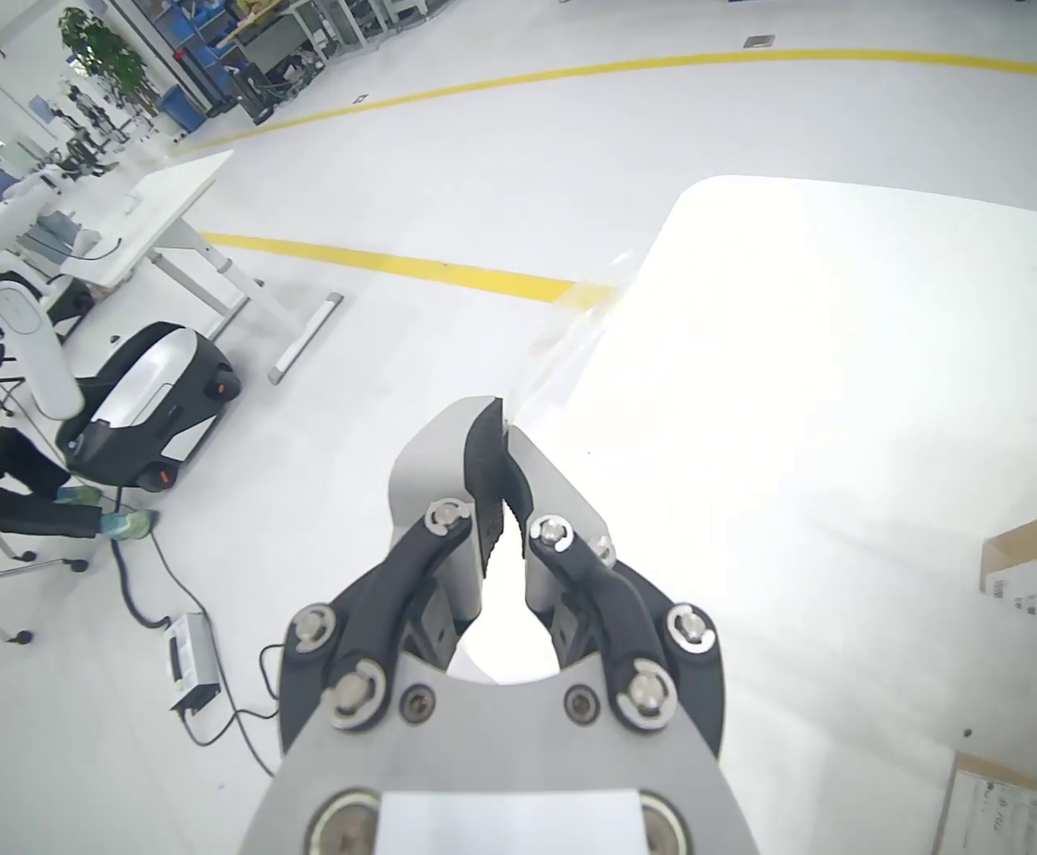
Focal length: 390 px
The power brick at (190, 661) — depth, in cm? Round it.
104 centimetres
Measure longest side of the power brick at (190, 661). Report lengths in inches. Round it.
11 inches
